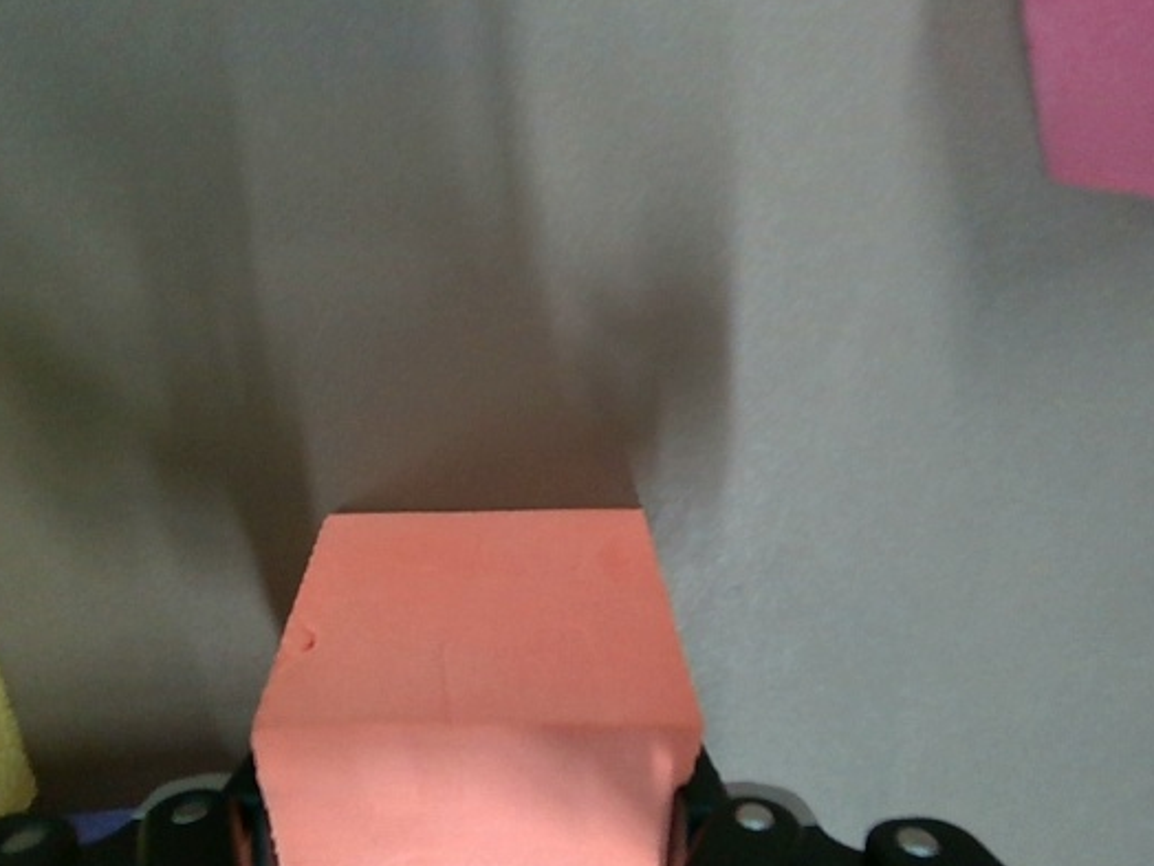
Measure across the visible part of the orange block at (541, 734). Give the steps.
Actual size: about 5.9 cm
Edges: (252, 734), (701, 734)
Size in the image = 701 - 252 = 449 px
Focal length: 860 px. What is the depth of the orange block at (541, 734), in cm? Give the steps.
Depth = focal length * actual size / size in the image = 860 * 5.9 / 449 = 11.3 cm
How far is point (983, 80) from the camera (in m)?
0.139
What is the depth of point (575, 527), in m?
0.160
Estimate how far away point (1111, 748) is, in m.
0.195
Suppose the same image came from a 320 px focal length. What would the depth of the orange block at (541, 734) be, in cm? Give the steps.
Depth = focal length * actual size / size in the image = 320 * 5.9 / 449 = 4.2 cm
